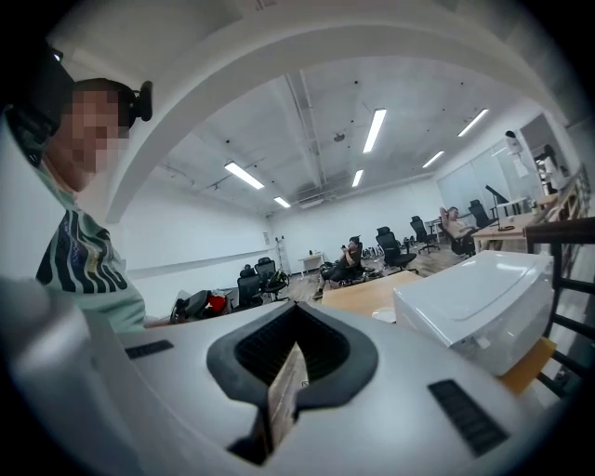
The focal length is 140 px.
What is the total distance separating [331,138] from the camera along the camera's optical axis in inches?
122.10

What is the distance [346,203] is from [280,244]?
10.919 feet

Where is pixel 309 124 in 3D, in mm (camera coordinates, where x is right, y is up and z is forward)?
(226, 2233, 2396)

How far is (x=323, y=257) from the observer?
226.52 inches

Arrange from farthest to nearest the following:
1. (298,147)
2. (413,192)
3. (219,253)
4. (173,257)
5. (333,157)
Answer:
(413,192)
(333,157)
(219,253)
(298,147)
(173,257)

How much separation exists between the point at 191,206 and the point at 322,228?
4596 mm

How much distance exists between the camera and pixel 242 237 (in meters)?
4.48

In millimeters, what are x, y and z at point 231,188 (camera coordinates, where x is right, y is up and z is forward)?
(-1880, 1322, 3675)

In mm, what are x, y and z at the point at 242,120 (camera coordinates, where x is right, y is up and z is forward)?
(-958, 1966, 1922)

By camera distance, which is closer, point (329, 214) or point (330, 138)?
point (330, 138)

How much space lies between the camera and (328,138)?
10.234 ft

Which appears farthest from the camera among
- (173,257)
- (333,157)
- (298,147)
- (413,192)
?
(413,192)

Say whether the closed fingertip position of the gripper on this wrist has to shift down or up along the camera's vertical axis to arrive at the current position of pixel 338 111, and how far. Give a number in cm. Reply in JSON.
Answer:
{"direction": "up", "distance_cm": 261.3}

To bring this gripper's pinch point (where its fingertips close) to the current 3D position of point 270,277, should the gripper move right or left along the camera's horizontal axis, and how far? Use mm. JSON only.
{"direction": "left", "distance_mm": 682}

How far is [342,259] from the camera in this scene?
9.185ft

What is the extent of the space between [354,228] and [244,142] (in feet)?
15.81

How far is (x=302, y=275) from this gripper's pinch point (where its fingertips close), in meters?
5.62

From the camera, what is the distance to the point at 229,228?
395.9 centimetres

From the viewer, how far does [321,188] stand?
18.421 ft

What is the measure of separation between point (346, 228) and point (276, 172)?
136.12 inches

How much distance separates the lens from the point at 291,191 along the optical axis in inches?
214.96

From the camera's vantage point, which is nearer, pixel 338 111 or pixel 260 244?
pixel 338 111

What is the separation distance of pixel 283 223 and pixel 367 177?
411.2 centimetres

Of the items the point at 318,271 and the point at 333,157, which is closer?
the point at 333,157

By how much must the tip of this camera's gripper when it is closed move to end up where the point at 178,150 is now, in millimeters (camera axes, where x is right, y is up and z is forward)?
(-2102, 1540, 1680)

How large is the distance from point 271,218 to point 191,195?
3.74 meters

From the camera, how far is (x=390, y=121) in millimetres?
2635
